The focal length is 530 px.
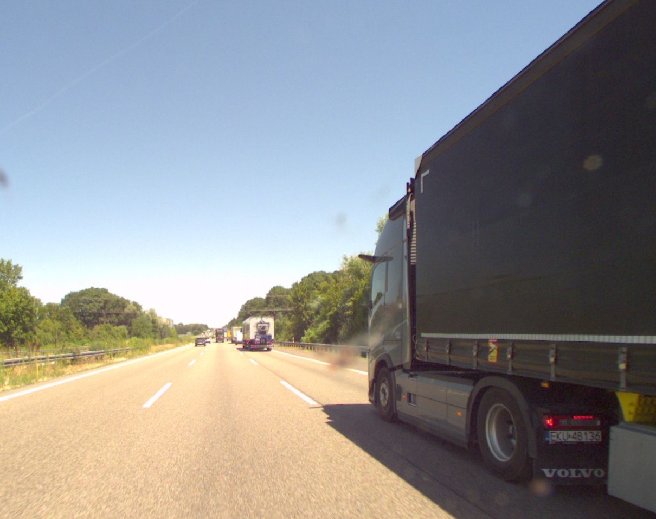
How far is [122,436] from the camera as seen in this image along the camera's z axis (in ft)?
24.4

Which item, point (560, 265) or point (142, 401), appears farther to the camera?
point (142, 401)

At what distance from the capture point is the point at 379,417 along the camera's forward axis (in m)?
9.90

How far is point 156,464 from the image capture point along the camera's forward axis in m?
5.83

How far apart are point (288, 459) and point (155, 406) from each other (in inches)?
218

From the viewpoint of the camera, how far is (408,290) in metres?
8.60

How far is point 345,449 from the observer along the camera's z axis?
6.95 meters

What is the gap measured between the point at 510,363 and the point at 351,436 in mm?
3043

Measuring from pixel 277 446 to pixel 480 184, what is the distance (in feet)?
13.3

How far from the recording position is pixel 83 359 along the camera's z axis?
91.9 ft

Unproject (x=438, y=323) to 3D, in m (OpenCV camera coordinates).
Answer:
(1.39, 0.86, 7.33)

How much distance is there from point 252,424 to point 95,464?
3510mm

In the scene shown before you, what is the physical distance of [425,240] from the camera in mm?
8076

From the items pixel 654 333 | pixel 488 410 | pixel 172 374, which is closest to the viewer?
pixel 654 333

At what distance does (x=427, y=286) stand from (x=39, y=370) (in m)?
17.7

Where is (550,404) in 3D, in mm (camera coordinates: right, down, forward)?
(1896, 1285, 5028)

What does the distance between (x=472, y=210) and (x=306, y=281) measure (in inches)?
2783

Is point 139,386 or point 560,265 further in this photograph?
point 139,386

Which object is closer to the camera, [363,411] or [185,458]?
[185,458]

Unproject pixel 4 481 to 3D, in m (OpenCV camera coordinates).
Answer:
(-3.41, 2.30, 4.78)

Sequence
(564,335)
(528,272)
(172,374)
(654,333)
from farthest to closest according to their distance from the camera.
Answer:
(172,374) > (528,272) > (564,335) > (654,333)

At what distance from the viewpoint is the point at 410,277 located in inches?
339

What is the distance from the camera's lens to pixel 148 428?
27.3 feet
